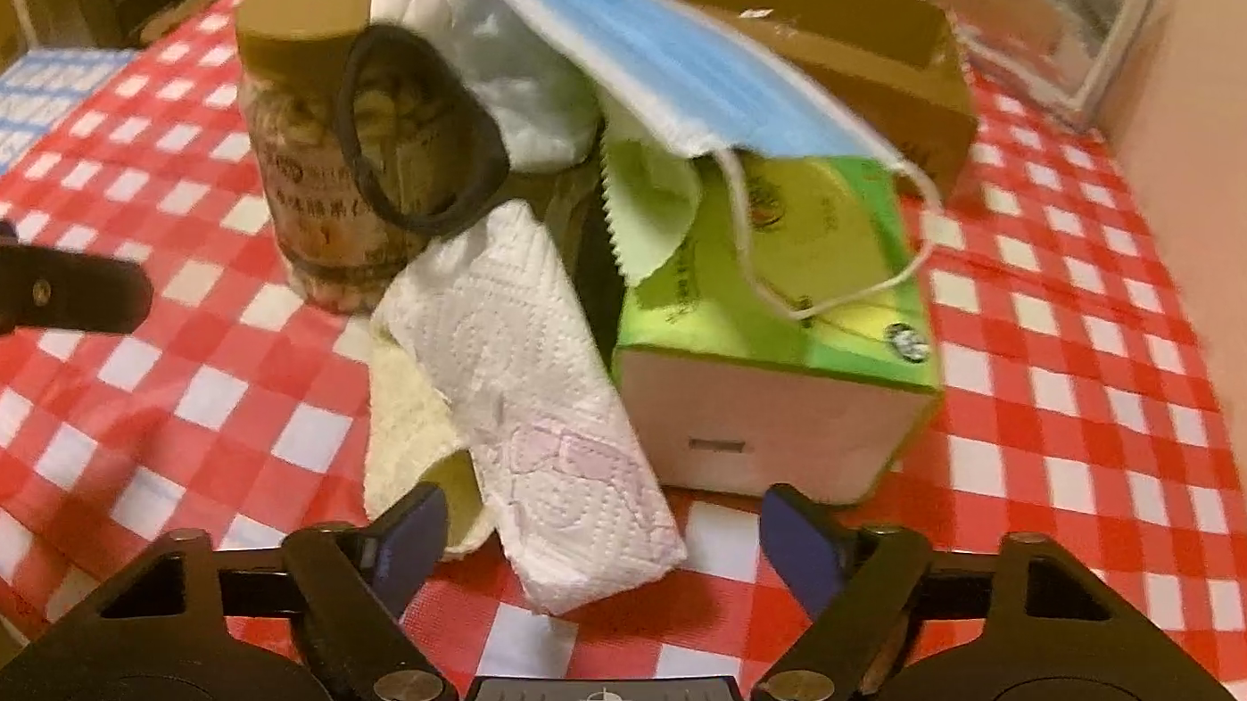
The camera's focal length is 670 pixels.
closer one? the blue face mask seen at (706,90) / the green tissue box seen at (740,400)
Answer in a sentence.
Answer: Of the green tissue box seen at (740,400) and the blue face mask seen at (706,90), the one nearer the lens is the blue face mask.
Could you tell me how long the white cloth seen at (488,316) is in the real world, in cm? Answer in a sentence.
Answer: The real-world length of the white cloth seen at (488,316) comes to approximately 12.0 cm.
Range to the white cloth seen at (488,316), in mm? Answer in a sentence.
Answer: The white cloth seen at (488,316) is at a depth of 199 mm.
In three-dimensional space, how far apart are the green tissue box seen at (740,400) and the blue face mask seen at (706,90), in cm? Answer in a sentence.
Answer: From the green tissue box seen at (740,400) to the blue face mask seen at (706,90) it is 8.9 cm.
